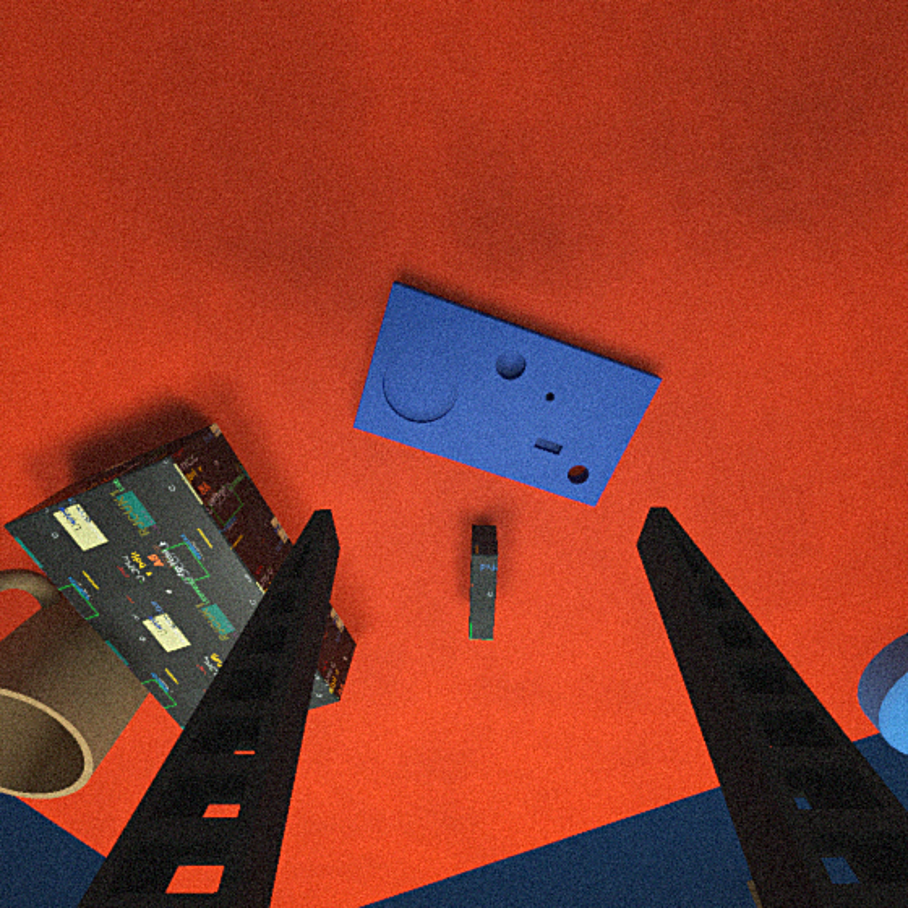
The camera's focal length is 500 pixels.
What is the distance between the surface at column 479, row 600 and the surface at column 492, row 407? 9.4 cm
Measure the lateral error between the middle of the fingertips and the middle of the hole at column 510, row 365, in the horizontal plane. 2.2 cm
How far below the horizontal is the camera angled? 66°
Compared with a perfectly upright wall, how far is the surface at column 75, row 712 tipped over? 1°
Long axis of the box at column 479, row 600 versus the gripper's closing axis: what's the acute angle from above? 89°
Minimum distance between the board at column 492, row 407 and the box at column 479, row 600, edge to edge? 3.0 cm
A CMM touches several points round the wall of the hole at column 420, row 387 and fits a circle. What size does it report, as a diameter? 3.3 cm
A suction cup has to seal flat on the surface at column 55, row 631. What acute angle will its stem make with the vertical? 89°
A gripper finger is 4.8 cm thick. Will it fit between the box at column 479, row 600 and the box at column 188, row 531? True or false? true
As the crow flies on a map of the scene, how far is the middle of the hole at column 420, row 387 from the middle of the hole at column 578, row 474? 8.4 cm
